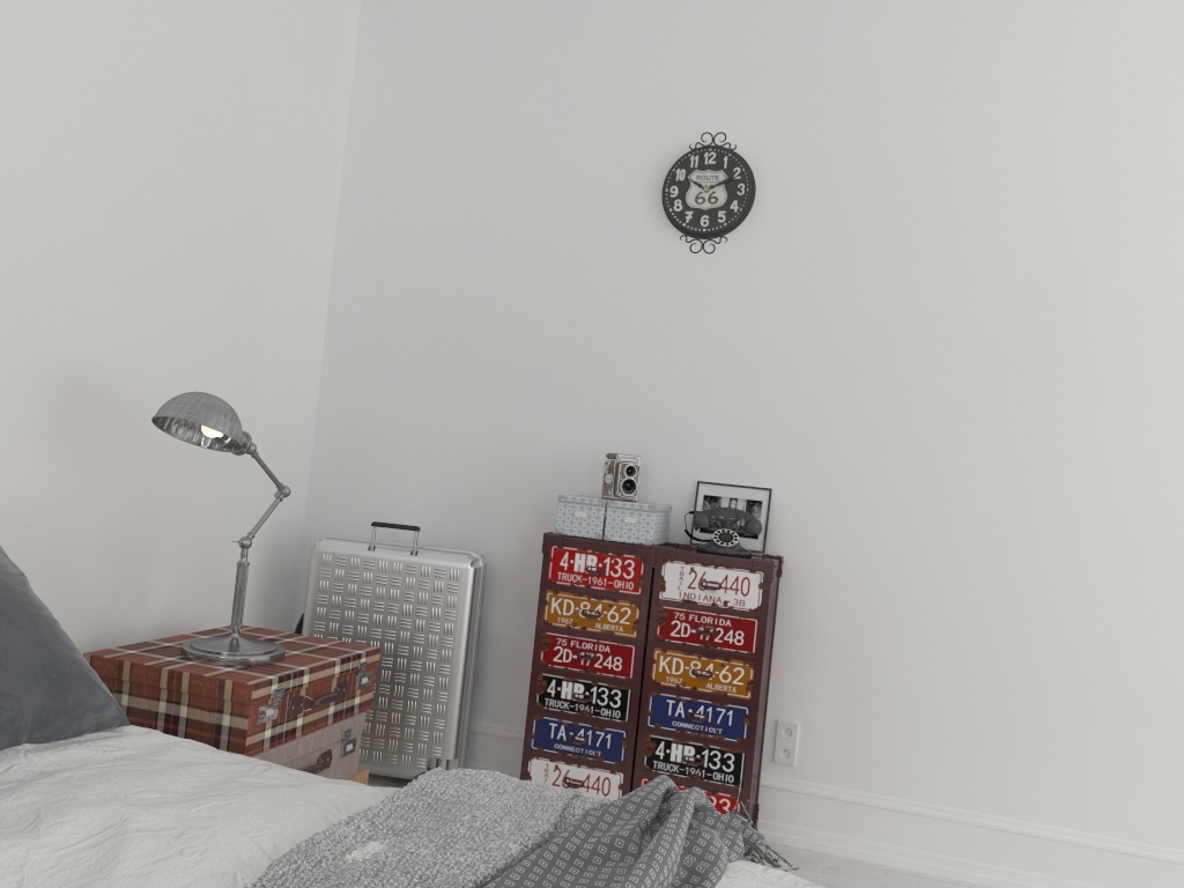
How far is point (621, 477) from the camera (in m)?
3.38
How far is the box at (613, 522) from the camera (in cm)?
343.7
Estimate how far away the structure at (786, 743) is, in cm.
338.4
